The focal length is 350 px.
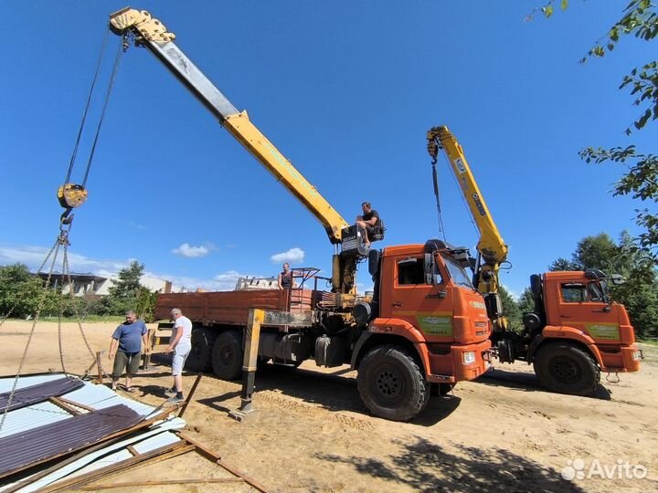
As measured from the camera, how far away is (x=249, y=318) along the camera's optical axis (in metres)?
5.85

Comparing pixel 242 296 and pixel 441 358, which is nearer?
pixel 441 358

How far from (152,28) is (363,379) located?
9.60 m

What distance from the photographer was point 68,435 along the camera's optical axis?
12.9 feet

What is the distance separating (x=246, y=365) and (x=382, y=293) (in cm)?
268

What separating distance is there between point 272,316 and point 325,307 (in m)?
1.53

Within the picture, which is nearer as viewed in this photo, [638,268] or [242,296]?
[638,268]

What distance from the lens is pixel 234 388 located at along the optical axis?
7410 millimetres

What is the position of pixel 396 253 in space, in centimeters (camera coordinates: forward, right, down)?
(645, 125, 13)

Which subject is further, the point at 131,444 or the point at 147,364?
the point at 147,364

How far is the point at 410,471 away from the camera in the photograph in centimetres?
390

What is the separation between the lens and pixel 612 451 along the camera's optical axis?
4.76 m

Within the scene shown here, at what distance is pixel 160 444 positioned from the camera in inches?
159

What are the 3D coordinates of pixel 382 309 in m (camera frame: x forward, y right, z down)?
(6.34, 0.98, 1.16)

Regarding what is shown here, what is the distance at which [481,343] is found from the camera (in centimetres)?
613

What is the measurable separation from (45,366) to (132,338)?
194 inches

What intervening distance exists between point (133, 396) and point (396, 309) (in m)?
5.14

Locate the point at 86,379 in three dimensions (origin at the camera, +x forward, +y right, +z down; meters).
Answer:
(7.03, -4.91, 2.69)

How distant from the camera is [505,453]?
4516mm

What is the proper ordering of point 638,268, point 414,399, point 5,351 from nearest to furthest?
point 638,268
point 414,399
point 5,351

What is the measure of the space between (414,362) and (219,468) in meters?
3.27

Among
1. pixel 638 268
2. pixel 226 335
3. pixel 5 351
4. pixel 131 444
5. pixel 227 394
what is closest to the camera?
pixel 638 268

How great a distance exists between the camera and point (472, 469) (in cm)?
401
